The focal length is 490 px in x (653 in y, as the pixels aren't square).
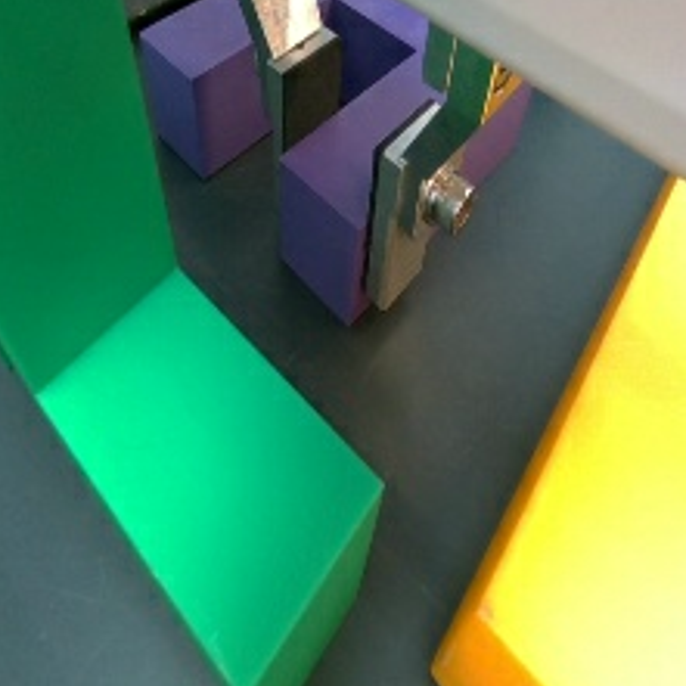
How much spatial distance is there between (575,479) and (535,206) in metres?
0.110

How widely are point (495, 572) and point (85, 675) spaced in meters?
0.084

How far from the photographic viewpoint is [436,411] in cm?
13.5

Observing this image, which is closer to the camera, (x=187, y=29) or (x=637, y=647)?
(x=637, y=647)

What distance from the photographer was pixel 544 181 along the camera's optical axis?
0.607 feet

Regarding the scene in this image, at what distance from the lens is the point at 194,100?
0.165m

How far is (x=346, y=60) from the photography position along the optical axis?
21.0cm

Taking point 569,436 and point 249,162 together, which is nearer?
point 569,436

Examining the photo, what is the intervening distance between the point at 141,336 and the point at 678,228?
12.4cm

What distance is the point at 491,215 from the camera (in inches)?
6.85

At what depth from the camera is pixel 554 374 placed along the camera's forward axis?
0.474 feet

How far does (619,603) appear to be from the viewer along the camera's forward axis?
0.078 meters

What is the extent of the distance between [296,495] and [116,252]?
4.2 cm

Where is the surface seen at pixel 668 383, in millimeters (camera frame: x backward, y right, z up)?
(-99, 64, -6)

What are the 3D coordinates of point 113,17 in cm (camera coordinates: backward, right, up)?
(-6.1, -3.0, 3.2)

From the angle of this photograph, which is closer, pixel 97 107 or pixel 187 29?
pixel 97 107

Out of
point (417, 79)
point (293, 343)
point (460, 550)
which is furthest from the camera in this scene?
point (417, 79)

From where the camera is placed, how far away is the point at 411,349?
0.144 meters

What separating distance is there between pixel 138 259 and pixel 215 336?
17mm

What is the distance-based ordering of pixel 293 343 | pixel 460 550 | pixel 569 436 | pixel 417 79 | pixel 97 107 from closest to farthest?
pixel 97 107
pixel 569 436
pixel 460 550
pixel 293 343
pixel 417 79

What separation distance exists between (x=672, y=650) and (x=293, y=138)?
0.424 feet

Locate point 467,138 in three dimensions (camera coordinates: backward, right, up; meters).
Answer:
(-0.120, 0.030, 0.038)

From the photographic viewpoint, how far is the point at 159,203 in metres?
0.081
